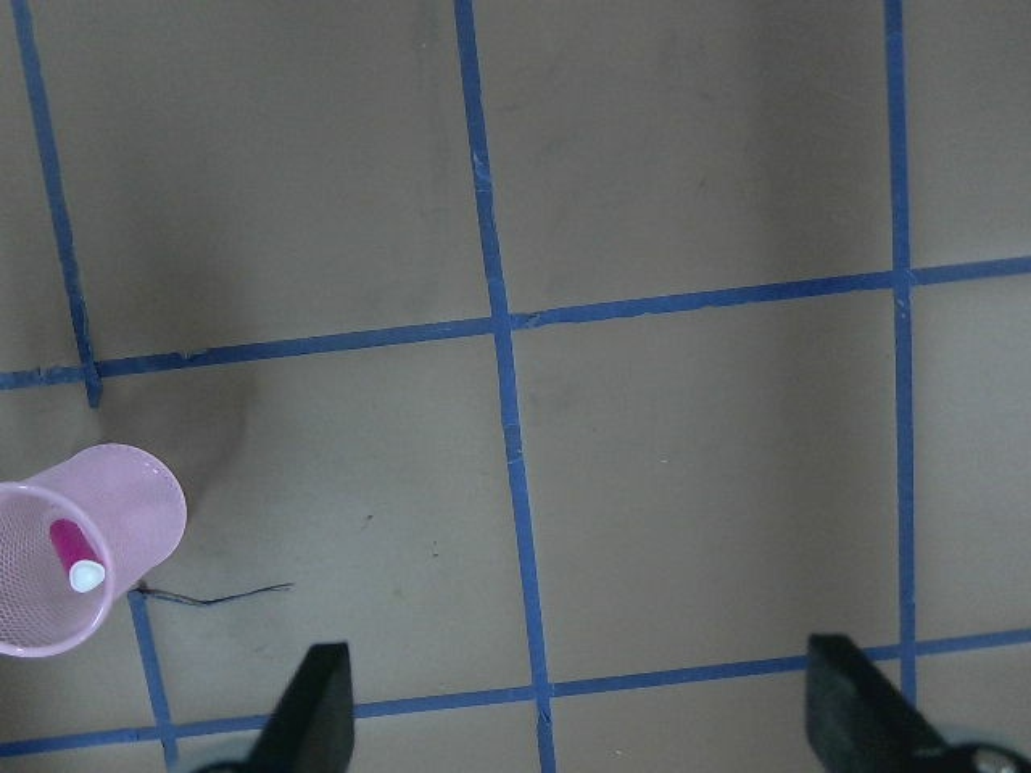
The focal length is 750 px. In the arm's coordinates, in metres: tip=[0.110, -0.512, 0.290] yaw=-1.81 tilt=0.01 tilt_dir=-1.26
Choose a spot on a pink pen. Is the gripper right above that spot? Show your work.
Pink pen: at (81, 562)
Going straight down, the gripper lands at: (535, 430)
Error right in the image ≈ -0.216 m
Error up in the image ≈ -0.038 m
Image right, in the arm's axes = (cos(yaw), sin(yaw)) = (cos(-1.81), sin(-1.81)) = (-0.237, -0.972)
Image up, in the arm's axes = (-sin(yaw), cos(yaw)) = (0.972, -0.237)
Move = error right × image right + error up × image up = -0.216 × (-0.237, -0.972) + (-0.038) × (0.972, -0.237) = (0.014, 0.219) m
New position = tip + move = (0.110, -0.512) + (0.014, 0.219) = (0.124, -0.293) m
Distance to move = √(0.014² + 0.219²) = 0.219 m
Lined up (within 0.02 m)? 0.219 ≥ 0.02, so no
